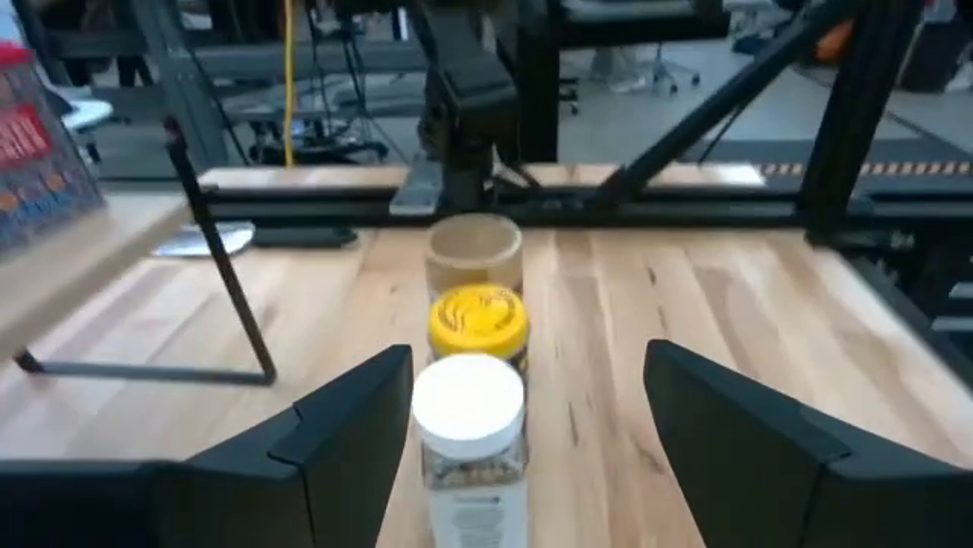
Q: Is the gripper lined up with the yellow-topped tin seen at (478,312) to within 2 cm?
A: nope
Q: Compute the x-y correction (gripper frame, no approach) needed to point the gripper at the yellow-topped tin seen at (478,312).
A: The gripper should go 0.017 m to the left and 0.042 m down.
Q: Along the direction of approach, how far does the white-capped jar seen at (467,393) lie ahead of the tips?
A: Close to 0.077 m.
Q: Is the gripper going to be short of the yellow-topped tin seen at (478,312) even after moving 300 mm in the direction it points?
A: nope
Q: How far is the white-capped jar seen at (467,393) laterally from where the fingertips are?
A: Should be 0.020 m to the left.
